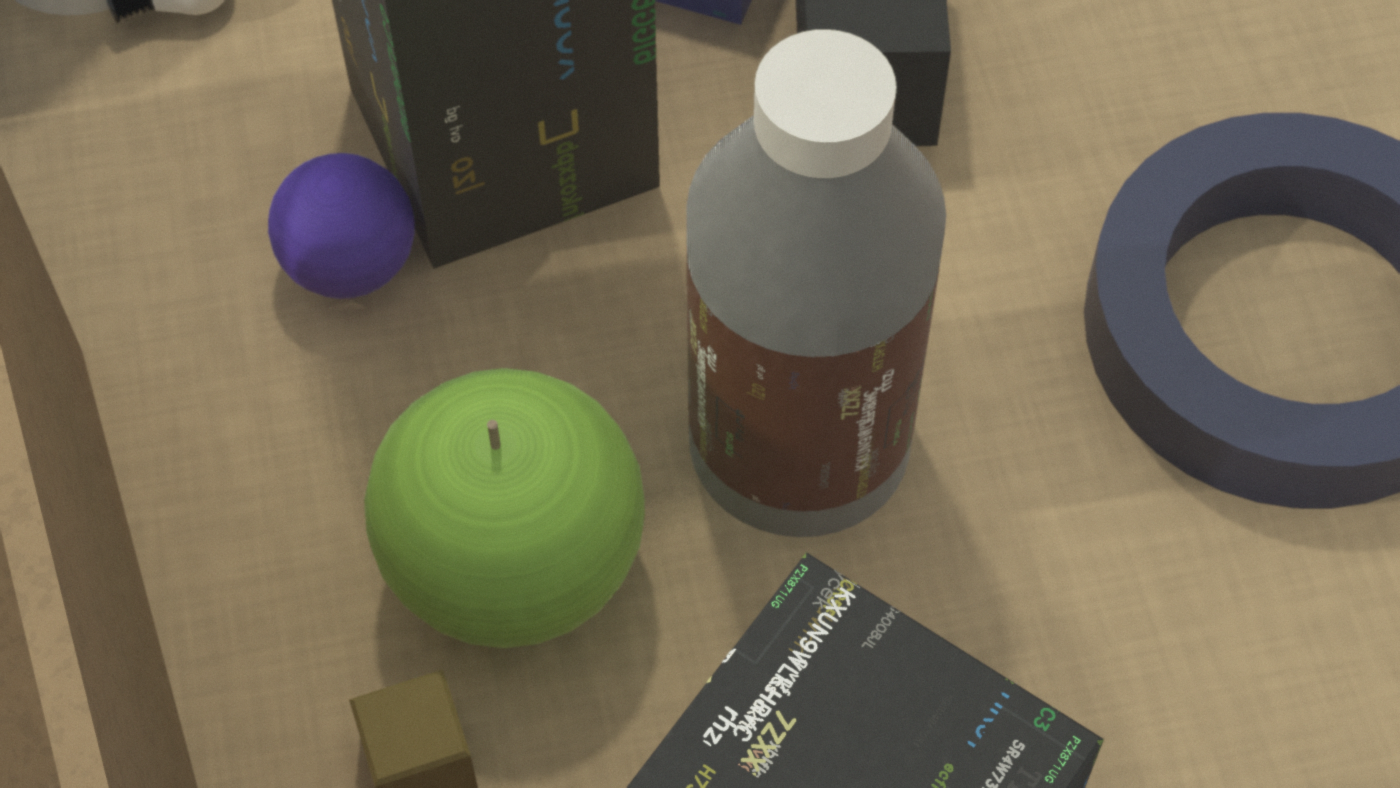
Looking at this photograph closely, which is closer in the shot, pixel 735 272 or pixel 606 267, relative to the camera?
pixel 735 272

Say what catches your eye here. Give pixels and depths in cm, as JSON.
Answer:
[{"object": "ball", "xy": [341, 225], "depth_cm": 62.8}, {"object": "bottle", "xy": [810, 293], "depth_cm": 52.5}]

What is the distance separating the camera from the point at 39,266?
596 mm

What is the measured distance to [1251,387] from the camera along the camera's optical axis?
0.617 meters

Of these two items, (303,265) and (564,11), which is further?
(303,265)

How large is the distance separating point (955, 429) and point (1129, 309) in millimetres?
56

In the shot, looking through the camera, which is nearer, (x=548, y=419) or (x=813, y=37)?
(x=813, y=37)

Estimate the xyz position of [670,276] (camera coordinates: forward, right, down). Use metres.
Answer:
(0.663, -0.008, -0.033)

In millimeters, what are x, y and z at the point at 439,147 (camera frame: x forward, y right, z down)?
(618, -68, -65)

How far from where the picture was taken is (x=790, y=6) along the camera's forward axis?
0.711 m

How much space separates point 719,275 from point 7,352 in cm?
15.8

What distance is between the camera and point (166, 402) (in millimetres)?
642

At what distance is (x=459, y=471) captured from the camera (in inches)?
22.05

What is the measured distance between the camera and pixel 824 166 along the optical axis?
50.3 centimetres

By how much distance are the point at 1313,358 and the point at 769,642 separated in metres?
0.274

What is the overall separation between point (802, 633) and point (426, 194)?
24.2 cm

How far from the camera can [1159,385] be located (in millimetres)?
617

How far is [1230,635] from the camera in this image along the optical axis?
0.607m
